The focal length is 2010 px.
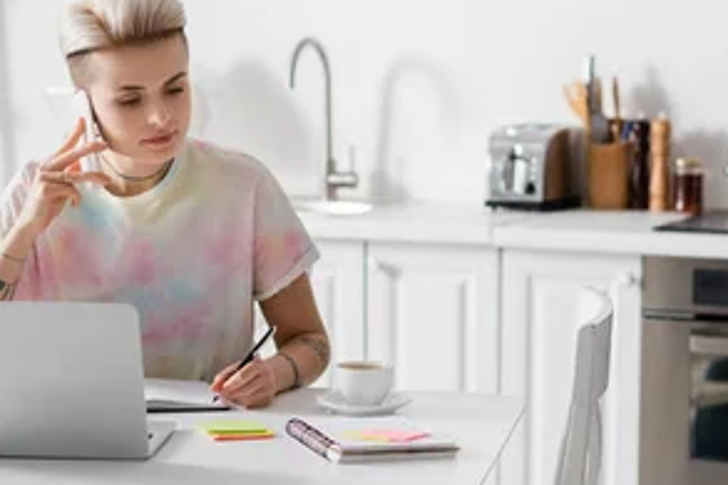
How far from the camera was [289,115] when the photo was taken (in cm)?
510

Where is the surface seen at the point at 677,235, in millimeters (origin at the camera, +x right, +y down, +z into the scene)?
(645, -15, 4134)

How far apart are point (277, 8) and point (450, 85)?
503 millimetres

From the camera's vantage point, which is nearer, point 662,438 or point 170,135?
point 170,135

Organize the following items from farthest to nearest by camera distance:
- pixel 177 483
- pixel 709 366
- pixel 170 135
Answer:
pixel 709 366 > pixel 170 135 > pixel 177 483

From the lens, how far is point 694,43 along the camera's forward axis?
469 centimetres

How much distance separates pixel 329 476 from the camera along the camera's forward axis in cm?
234

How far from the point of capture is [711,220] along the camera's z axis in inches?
175

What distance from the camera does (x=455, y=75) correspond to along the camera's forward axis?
4932mm

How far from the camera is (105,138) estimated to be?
2.97 metres

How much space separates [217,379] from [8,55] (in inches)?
111

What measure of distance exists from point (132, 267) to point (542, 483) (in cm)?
162

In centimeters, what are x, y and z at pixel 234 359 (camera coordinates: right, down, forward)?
(-20, 18, 311)

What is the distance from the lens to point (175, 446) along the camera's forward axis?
8.18ft

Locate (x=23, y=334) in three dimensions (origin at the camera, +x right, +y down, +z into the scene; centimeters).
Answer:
(-40, 11, 234)

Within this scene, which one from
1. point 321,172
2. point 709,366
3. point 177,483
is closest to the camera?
point 177,483

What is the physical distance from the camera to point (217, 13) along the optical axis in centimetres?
515

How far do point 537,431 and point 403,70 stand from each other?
1.07m

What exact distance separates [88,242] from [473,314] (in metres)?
1.54

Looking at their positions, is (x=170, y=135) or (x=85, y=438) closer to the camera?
(x=85, y=438)

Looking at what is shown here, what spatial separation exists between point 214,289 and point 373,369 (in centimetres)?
44

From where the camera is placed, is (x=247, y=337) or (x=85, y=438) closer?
(x=85, y=438)

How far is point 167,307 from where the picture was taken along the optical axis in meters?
3.03
